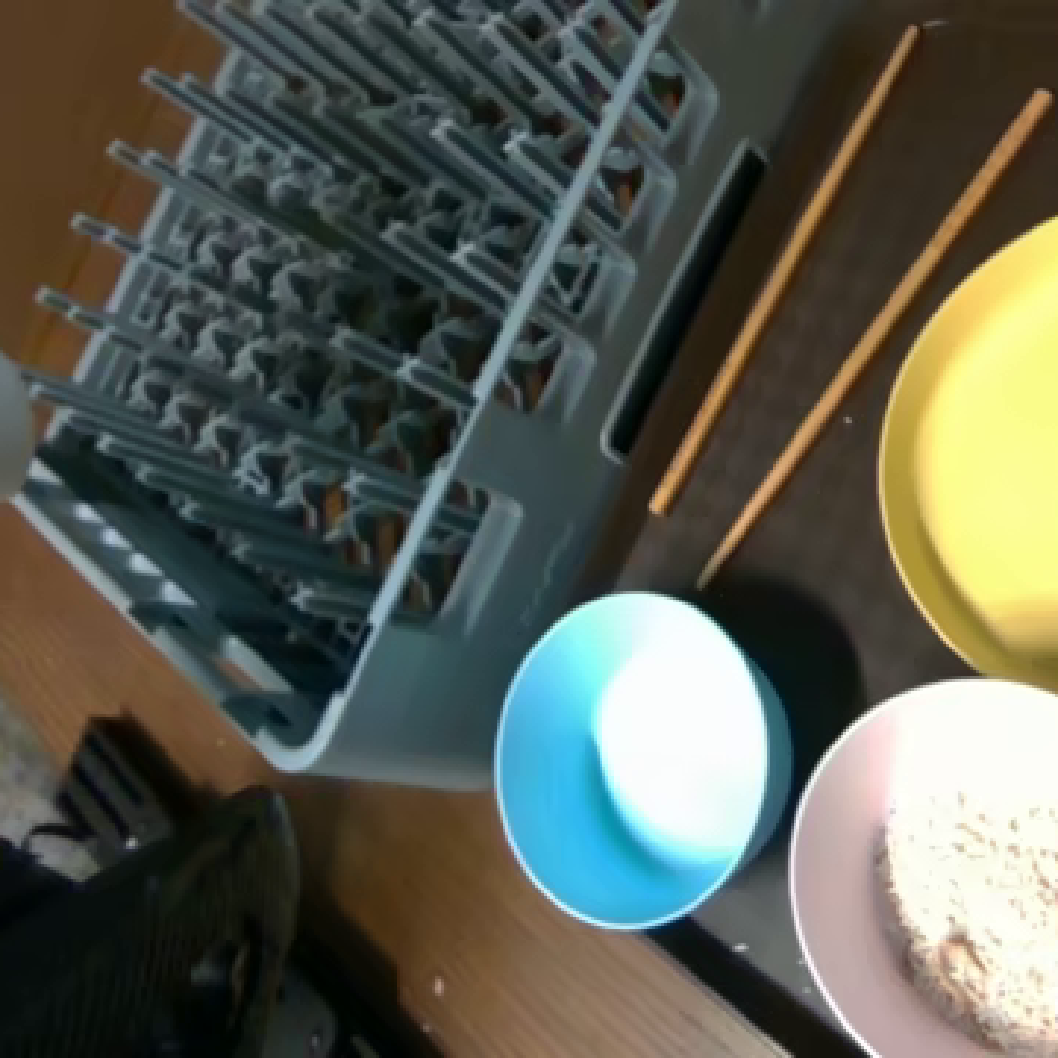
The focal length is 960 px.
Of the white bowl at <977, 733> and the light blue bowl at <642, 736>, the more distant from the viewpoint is the light blue bowl.
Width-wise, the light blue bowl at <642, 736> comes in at 4.6 inches.
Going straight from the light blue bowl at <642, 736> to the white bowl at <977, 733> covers 5.8 inches.
